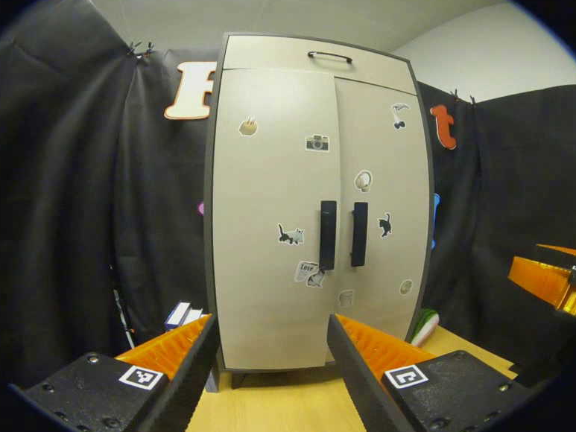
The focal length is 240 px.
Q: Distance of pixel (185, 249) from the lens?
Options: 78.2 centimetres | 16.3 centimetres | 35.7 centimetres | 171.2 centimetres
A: 78.2 centimetres
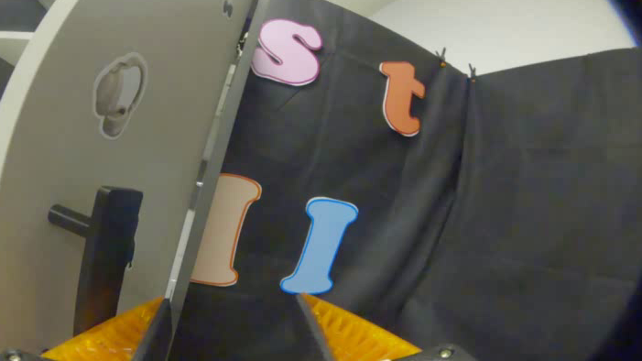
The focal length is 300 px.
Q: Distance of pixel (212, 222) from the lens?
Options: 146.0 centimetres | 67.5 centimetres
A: 67.5 centimetres
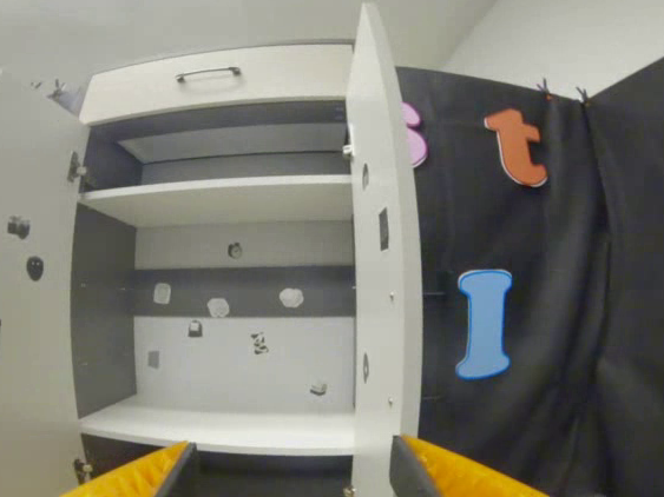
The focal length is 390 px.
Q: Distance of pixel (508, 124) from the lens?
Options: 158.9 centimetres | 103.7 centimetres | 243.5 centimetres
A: 103.7 centimetres
